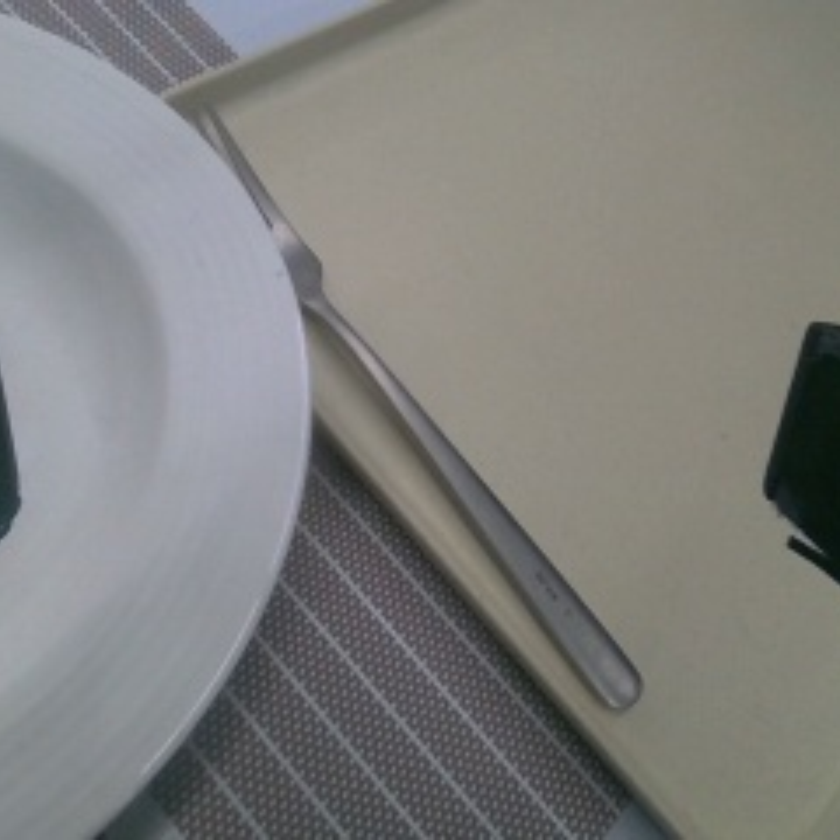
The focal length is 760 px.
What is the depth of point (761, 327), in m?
0.243
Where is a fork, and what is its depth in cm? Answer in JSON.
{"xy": [572, 624], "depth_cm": 18.7}
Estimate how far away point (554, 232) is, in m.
0.241
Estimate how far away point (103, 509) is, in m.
0.164
